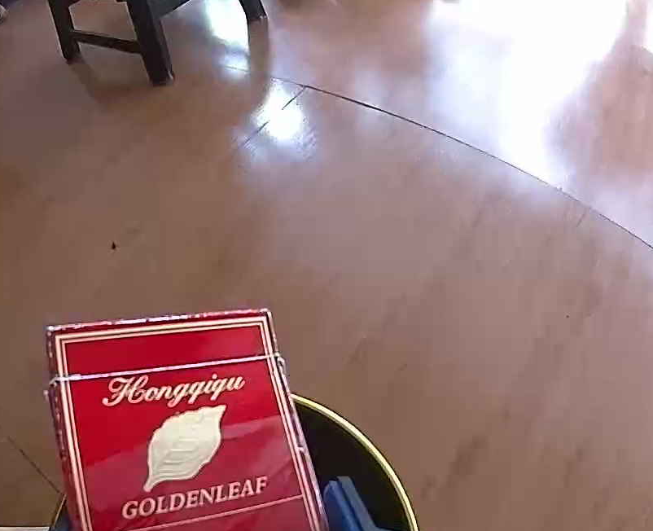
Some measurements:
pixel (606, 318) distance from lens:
63.7 centimeters
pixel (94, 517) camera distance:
8.6 centimeters
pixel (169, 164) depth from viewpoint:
83.3 centimeters
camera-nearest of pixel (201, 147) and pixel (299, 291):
Pixel (299, 291)
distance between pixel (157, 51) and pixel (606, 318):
93.5 centimeters
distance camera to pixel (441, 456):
53.6 centimeters
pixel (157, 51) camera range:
93.5 centimeters
